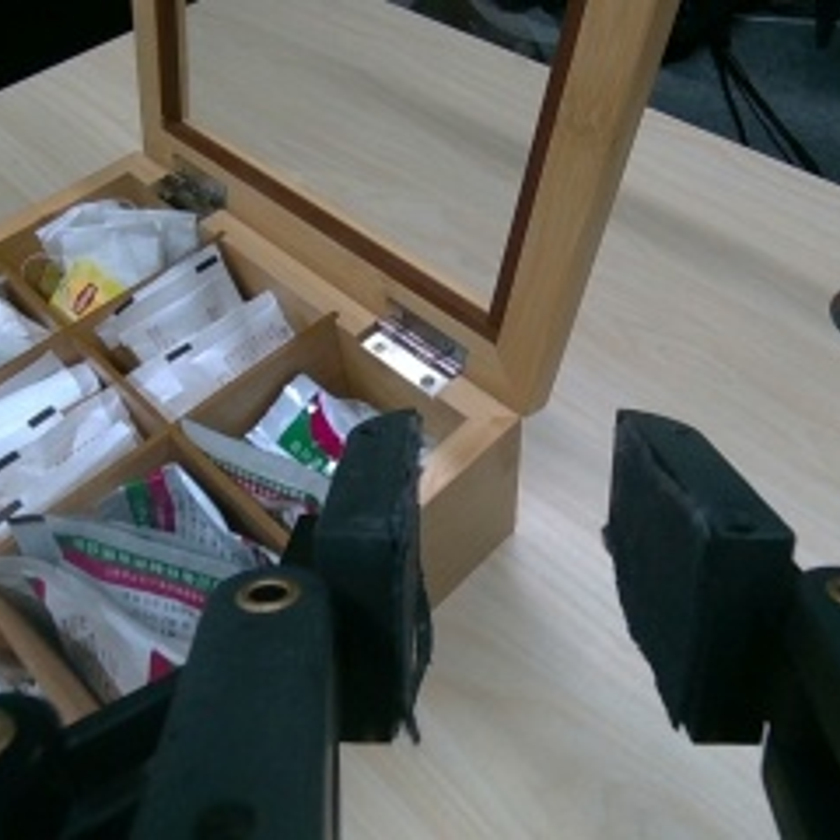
Give the position of the lid in the camera frame (x right, y down, z forward), in cm.

(-4.2, -11.5, 27.7)

where is the hinge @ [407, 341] relative to the camera? answer as x, y, z in cm, using x right, y down, z forward.

(-1.5, -2.7, 26.6)

How is the yellow tag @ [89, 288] positioned relative to the camera? Give its x, y, z in cm, where the axes are x right, y down, z forward.

(-14.6, -5.3, 30.6)

